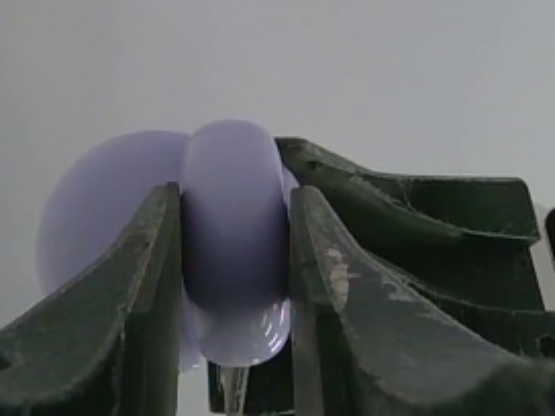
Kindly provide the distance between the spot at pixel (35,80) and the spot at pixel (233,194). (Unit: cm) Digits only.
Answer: 65.0
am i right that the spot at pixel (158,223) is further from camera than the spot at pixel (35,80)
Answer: No
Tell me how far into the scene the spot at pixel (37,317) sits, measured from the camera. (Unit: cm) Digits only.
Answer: 8.8
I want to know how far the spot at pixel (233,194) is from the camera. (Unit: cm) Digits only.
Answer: 14.1
